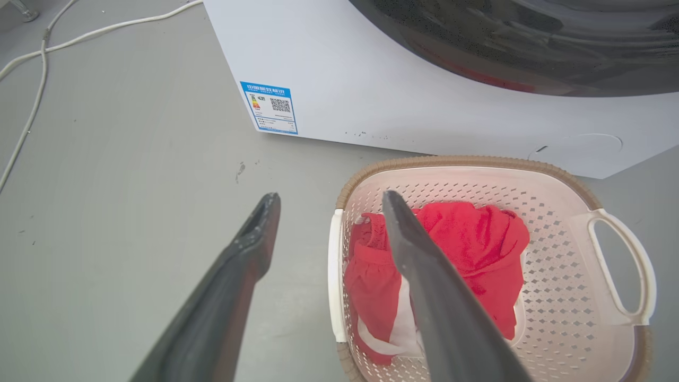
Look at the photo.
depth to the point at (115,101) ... 21.3 in.
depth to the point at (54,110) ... 21.2 in.
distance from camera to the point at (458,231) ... 14.2 in.
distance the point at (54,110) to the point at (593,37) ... 35.9 in.
